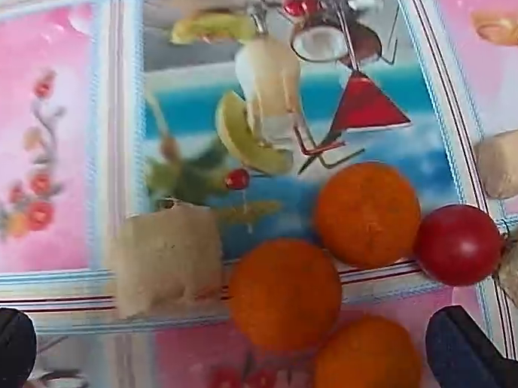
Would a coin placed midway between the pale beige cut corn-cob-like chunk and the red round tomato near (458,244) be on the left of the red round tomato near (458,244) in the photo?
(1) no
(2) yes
(2) yes
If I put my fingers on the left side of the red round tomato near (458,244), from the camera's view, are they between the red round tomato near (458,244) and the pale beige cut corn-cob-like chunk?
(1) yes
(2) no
(1) yes
